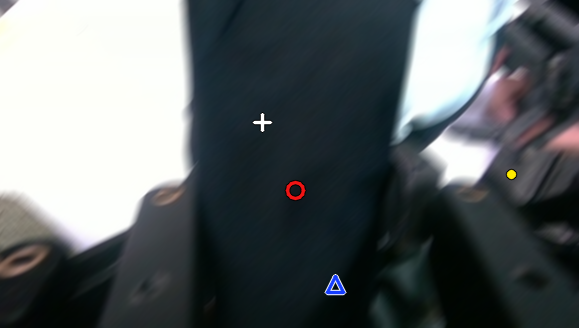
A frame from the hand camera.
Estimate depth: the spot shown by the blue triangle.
8.5 cm

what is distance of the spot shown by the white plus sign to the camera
7.6 cm

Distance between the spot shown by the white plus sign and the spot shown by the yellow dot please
121.6 cm

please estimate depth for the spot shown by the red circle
7.9 cm

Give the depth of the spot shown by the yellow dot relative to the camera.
101.5 cm

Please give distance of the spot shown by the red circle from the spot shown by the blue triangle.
3.1 cm

